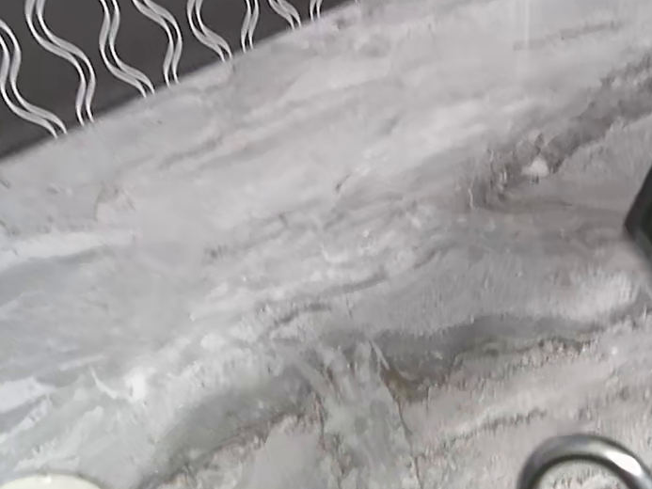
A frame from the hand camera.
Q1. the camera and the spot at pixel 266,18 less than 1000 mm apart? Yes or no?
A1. Yes.

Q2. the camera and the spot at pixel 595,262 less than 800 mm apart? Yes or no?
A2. Yes.

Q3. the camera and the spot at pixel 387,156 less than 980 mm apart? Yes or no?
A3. Yes.

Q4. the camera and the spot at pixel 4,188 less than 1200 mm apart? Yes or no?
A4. Yes.

